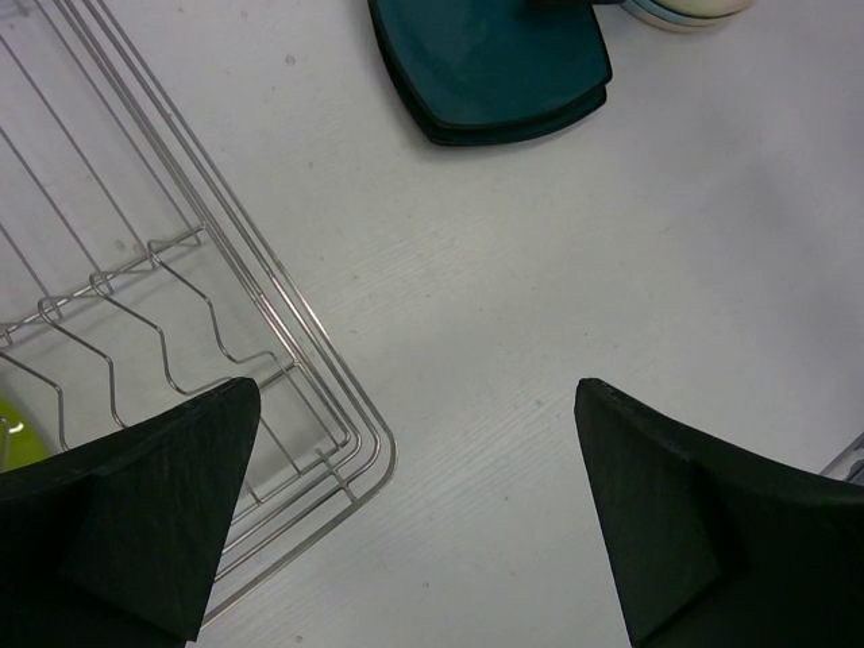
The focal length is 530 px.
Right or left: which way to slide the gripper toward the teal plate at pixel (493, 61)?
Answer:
Right
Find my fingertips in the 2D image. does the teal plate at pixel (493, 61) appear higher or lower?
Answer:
Higher
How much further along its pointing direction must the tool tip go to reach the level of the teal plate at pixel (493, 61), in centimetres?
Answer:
Approximately 33.8 centimetres
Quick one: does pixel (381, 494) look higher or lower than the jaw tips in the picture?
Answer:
Lower
